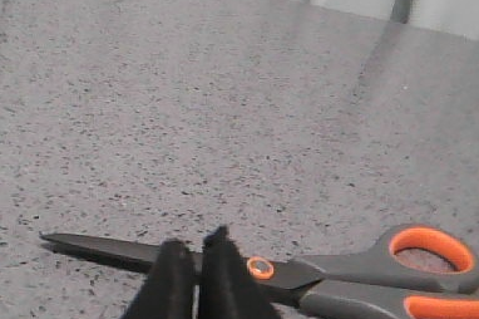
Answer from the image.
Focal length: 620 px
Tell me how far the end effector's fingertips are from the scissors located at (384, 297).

around 141 mm

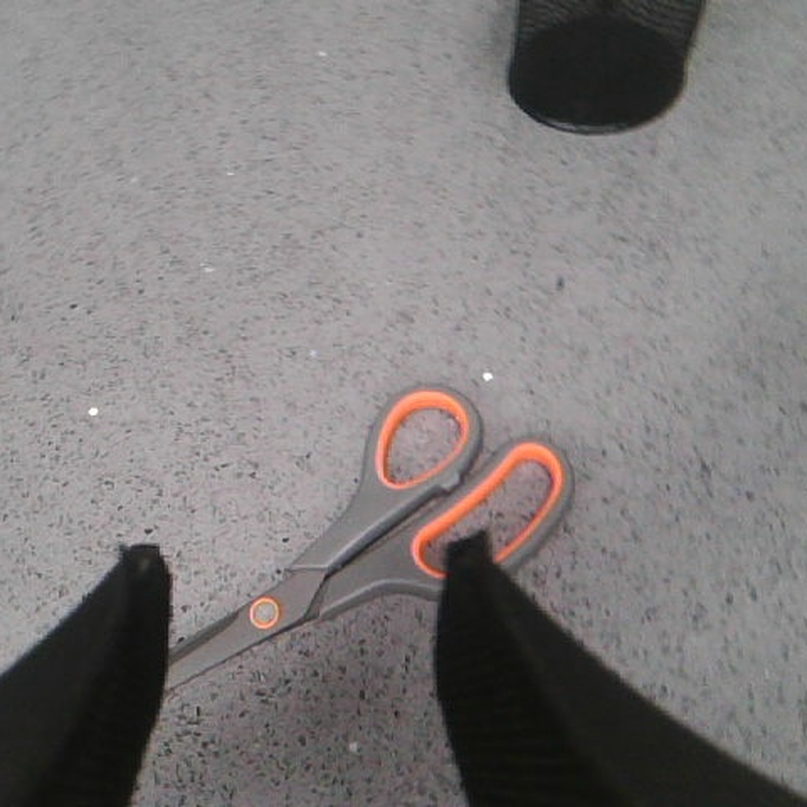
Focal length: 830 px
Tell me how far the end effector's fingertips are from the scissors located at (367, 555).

around 179 mm

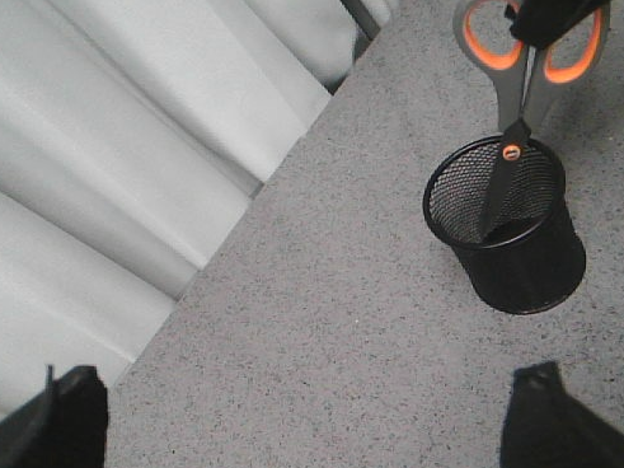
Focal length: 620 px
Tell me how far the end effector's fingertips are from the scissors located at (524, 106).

around 310 mm

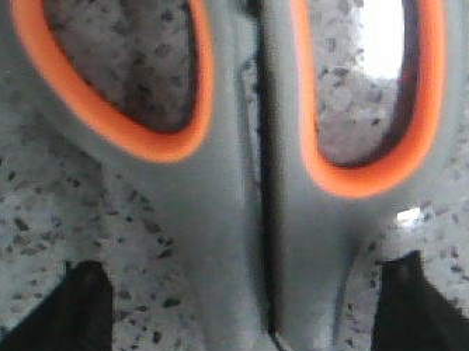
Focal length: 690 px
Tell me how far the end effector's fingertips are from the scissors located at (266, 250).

around 14 mm

